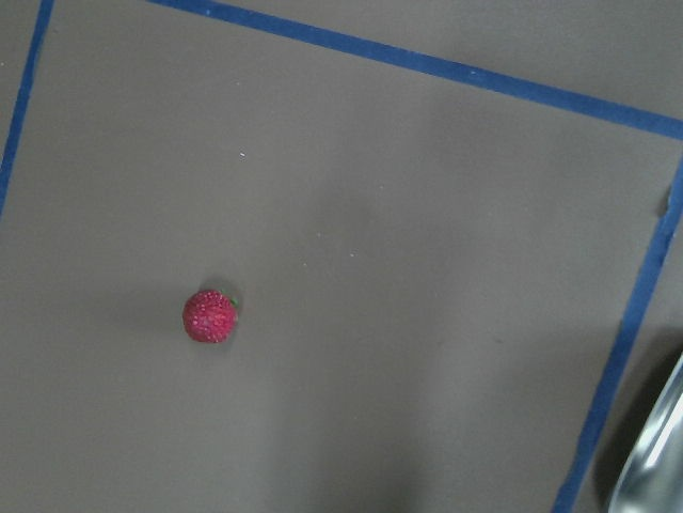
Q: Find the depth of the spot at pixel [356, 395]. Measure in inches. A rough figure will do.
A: 12 inches.
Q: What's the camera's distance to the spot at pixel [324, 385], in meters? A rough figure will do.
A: 0.30 meters.
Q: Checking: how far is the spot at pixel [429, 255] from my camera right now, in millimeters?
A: 284 millimeters.
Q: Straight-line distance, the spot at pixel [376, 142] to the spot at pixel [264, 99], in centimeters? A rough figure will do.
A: 7 centimeters.
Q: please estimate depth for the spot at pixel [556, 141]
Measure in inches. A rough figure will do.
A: 11 inches.
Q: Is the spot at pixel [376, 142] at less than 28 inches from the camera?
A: Yes.
